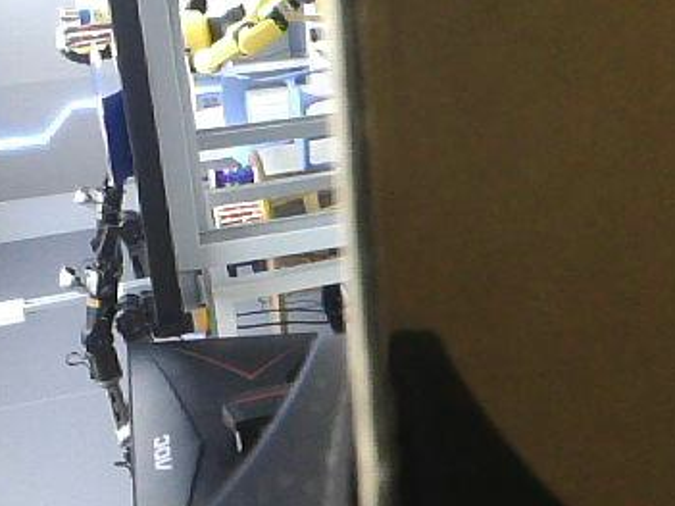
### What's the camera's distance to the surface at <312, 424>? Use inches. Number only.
4

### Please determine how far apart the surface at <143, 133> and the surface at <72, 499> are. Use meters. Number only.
2.75

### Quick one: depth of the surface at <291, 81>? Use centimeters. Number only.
446

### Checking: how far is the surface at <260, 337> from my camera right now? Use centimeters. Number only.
203

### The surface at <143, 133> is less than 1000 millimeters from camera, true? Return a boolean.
False

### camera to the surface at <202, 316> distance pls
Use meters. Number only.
2.19

